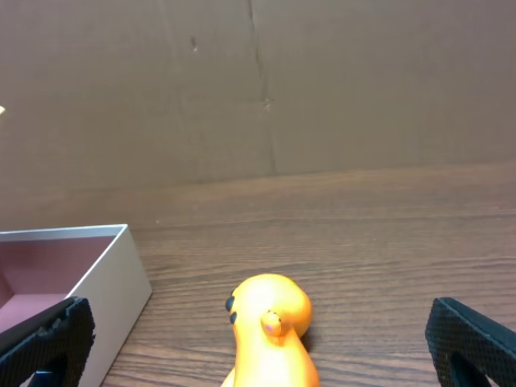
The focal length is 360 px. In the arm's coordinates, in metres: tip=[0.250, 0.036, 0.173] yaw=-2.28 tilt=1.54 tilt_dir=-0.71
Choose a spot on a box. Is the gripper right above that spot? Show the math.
Box: at (13, 271)
Spot straight below the gripper: below the image
Offset right in the image ≈ -0.311 m
Offset up in the image ≈ 0.256 m
Image right, in the arm's axes = (cos(yaw), sin(yaw)) = (cos(-2.28), sin(-2.28)) = (-0.651, -0.759)
Image up, in the arm's axes = (-sin(yaw), cos(yaw)) = (0.759, -0.651)
Move = offset right × image right + offset up × image up = -0.311 × (-0.651, -0.759) + 0.256 × (0.759, -0.651) = (0.397, 0.069) m
Target = tip + move = (0.250, 0.036) + (0.397, 0.069) = (0.647, 0.105) m
Length of the move = √(0.397² + 0.069²) = 0.403 m
Lined up (within 0.02 m)? 0.403 ≥ 0.02, so no
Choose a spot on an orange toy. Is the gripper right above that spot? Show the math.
Orange toy: at (269, 304)
Spot straight below the gripper: below the image
Offset right in the image ≈ -0.009 m
Offset up in the image ≈ 0.140 m
Image right, in the arm's axes = (cos(yaw), sin(yaw)) = (cos(-2.28), sin(-2.28)) = (-0.651, -0.759)
Image up, in the arm's axes = (-sin(yaw), cos(yaw)) = (0.759, -0.651)
Move = offset right × image right + offset up × image up = -0.009 × (-0.651, -0.759) + 0.140 × (0.759, -0.651) = (0.112, -0.084) m
Target = tip + move = (0.250, 0.036) + (0.112, -0.084) = (0.362, -0.048) m
Length of the move = √(0.112² + (-0.084)²) = 0.140 m
Lined up (within 0.02 m)? 0.140 ≥ 0.02, so no
